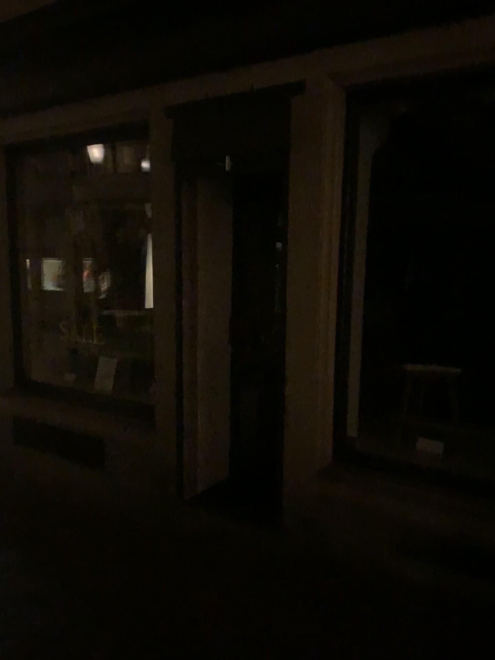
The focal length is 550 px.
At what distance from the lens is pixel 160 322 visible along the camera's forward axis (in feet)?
11.3

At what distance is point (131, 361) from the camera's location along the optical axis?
15.2 feet

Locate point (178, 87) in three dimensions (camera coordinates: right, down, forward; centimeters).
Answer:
(-40, -138, 323)

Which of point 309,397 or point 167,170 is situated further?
point 167,170

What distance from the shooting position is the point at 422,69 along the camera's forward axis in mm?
2500

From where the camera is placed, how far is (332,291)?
2.93 m

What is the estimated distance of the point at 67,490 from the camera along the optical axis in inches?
157

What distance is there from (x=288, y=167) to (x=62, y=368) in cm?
287

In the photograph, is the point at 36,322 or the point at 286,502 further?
the point at 36,322

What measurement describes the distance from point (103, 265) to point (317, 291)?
7.85ft

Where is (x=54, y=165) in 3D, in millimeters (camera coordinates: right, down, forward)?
(-1548, -1270, 4418)

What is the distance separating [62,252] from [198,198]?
1635mm

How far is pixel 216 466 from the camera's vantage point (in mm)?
3980

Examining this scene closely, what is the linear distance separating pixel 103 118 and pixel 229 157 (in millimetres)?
1058

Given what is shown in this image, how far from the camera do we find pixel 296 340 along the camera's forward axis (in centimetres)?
302

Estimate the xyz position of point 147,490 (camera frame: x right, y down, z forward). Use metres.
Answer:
(-0.68, 1.15, 3.78)

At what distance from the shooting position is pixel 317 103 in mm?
2781

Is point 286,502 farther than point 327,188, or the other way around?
point 286,502

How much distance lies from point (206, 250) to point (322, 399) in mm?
1325

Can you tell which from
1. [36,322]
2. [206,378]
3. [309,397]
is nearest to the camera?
[309,397]

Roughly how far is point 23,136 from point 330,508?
343cm

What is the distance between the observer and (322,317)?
9.63 ft

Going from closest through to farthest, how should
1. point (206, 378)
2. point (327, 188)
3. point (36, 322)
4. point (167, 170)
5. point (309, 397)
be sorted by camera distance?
1. point (327, 188)
2. point (309, 397)
3. point (167, 170)
4. point (206, 378)
5. point (36, 322)
